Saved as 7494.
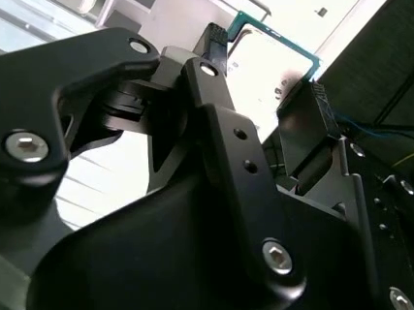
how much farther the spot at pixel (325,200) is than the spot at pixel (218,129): 2.3 cm.
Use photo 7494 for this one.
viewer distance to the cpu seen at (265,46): 14.3 cm.
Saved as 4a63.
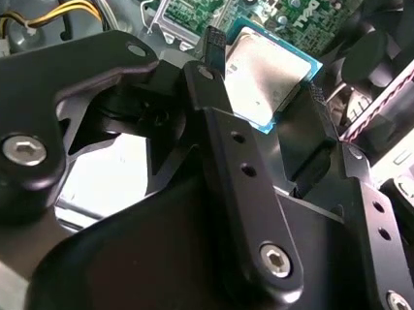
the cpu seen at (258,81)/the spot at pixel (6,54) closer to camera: The cpu seen at (258,81).
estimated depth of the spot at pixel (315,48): 32.5 cm.
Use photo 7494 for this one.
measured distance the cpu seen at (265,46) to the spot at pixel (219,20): 21.2 cm.
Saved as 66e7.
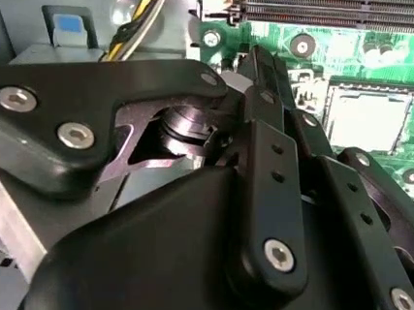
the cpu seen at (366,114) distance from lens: 18.9 cm.
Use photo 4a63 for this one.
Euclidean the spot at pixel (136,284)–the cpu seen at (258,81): 11.1 cm.
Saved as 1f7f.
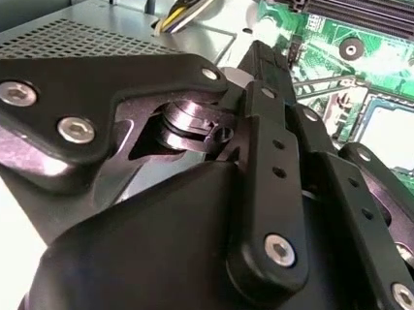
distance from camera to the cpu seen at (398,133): 19.3 cm.
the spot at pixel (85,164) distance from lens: 7.0 cm.
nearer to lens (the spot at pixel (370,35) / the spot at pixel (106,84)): The spot at pixel (106,84).
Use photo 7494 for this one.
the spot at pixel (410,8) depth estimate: 112.2 cm.
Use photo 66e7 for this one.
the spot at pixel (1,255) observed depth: 10.9 cm.
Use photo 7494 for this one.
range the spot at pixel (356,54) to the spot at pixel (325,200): 125.0 cm.
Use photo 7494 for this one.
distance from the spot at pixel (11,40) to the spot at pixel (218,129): 35.4 cm.
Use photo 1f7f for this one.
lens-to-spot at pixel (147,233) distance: 6.7 cm.
